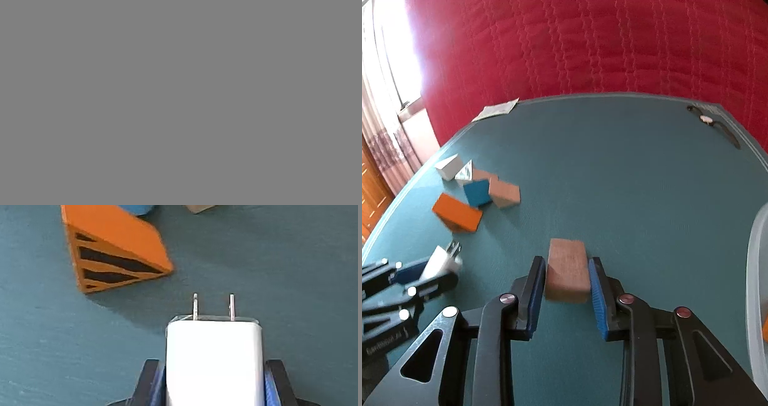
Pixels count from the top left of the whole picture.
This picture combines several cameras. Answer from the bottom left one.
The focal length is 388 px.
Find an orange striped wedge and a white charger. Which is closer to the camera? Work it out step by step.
Orange striped wedge: at (115, 243), depth ≈ 14.3 cm
White charger: at (216, 390), depth ≈ 10.7 cm
Depths: 10.7 < 14.3
Closer: white charger
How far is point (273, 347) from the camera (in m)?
0.15
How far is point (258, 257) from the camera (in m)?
0.18
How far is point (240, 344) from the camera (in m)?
0.12
